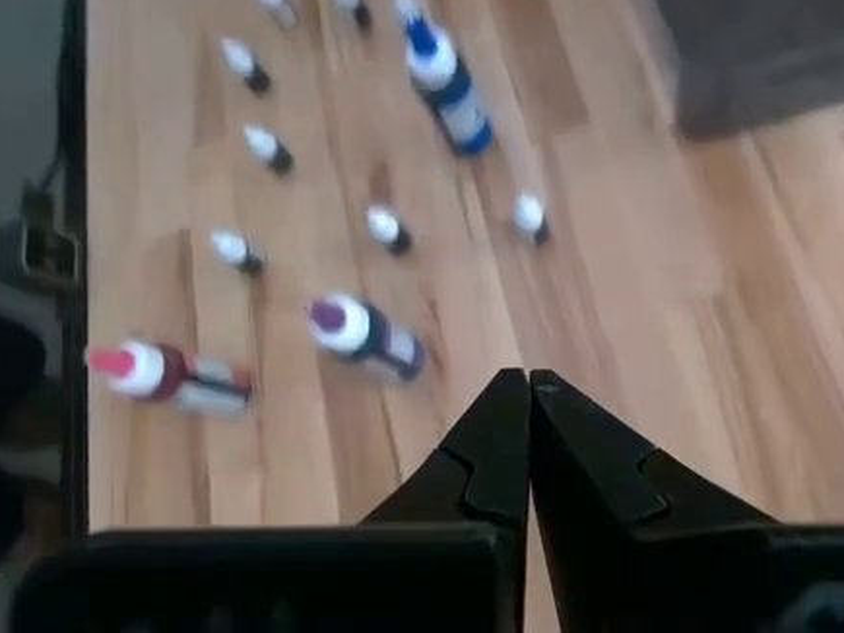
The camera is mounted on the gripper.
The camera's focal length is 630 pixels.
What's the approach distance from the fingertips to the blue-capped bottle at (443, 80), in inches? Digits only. 11.0
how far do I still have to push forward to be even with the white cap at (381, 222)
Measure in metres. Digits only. 0.282
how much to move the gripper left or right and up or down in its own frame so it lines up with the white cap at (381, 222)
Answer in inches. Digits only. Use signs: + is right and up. (-2.6, -1.7)
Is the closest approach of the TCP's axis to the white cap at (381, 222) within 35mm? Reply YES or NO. NO
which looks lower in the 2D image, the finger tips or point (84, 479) point (84, 479)
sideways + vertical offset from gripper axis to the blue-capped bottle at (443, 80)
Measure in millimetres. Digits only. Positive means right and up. (-28, 39)
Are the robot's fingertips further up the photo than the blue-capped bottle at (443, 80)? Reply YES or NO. NO
